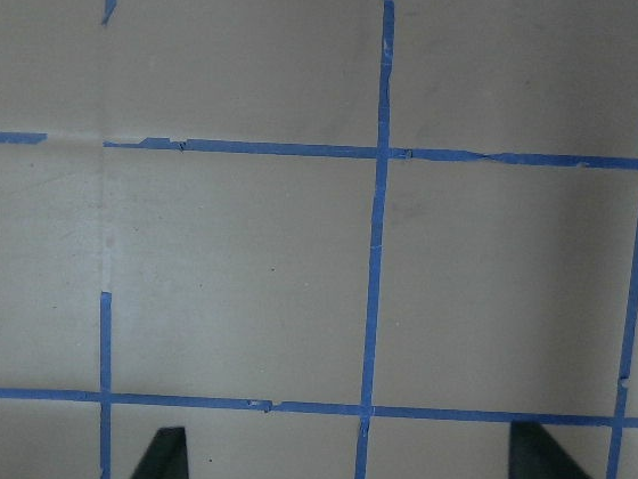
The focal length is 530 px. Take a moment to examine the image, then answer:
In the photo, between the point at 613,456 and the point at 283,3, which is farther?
the point at 613,456

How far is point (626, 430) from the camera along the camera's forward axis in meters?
0.504

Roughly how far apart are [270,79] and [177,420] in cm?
32.8

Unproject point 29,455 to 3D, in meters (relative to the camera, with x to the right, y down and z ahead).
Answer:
(-0.281, 0.209, 0.502)

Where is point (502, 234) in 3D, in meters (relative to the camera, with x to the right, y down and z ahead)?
(0.167, -0.005, 0.485)

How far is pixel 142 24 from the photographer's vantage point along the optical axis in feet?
1.523

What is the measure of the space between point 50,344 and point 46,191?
0.473ft

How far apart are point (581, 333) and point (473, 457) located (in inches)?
6.09

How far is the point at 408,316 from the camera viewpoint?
1.614ft

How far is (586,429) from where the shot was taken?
1.653ft

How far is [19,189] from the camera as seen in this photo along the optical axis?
1.564 ft

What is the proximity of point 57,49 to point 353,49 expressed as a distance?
0.860 feet

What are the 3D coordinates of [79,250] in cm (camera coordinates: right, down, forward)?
(-22.1, 1.0, 48.3)

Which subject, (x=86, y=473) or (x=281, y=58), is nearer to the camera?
(x=281, y=58)

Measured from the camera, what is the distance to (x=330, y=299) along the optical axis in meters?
0.490

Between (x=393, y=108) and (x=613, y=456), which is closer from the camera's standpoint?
(x=393, y=108)

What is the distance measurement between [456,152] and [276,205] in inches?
6.62

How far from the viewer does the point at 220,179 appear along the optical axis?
478 mm

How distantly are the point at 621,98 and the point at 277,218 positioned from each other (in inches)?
12.69

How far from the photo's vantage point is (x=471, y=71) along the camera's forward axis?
0.471 m

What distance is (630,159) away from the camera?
0.479 metres
